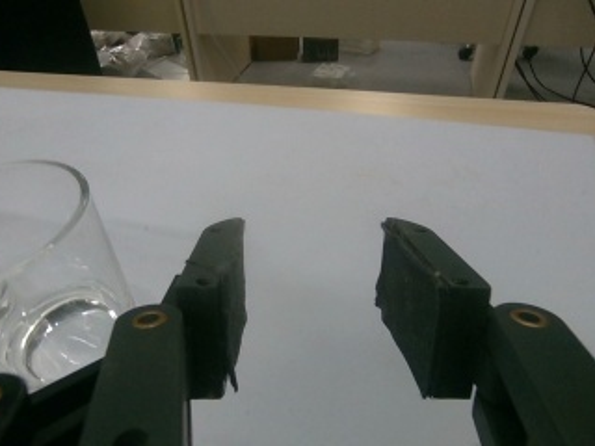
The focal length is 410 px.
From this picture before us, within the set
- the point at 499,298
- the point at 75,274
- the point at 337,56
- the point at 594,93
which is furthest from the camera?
the point at 337,56

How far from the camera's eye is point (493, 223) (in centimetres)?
24.9

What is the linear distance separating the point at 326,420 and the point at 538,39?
1596 mm

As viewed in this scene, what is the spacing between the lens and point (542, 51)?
2.091m

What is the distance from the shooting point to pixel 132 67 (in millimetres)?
2161

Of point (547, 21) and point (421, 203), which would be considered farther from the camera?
point (547, 21)

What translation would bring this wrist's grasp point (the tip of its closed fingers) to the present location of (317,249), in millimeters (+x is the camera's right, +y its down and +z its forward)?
(8, 9, 124)

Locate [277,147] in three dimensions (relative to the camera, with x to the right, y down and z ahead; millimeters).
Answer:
(-16, -59, 317)

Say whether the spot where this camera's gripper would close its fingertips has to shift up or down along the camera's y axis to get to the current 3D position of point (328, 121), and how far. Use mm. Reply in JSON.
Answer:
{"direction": "up", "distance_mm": 93}

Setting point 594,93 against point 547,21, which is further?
point 594,93

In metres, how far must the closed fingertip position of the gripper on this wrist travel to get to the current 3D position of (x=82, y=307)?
0.095

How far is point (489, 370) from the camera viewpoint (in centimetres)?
7.1

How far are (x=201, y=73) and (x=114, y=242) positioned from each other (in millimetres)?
1673

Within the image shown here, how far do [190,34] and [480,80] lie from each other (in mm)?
1216

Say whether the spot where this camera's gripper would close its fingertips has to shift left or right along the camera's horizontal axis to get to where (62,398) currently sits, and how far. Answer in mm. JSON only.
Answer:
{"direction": "left", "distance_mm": 39}

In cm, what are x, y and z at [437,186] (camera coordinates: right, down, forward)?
(9.4, -2.4, 27.6)

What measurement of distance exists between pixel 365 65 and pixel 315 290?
85.27 inches

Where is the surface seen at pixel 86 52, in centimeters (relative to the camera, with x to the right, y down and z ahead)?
(-74.7, -60.3, 138.6)

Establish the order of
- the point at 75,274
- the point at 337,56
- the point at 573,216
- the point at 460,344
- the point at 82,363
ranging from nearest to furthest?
the point at 460,344 < the point at 75,274 < the point at 82,363 < the point at 573,216 < the point at 337,56

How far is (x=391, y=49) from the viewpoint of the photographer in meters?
2.326

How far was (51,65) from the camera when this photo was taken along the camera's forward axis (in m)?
1.326

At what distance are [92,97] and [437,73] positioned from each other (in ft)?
6.504

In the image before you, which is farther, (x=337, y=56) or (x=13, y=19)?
(x=337, y=56)

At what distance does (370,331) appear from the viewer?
0.196 metres

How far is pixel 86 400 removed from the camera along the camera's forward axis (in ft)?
0.207

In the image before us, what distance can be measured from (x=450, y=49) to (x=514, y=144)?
228.3 cm

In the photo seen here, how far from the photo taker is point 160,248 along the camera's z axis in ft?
0.791
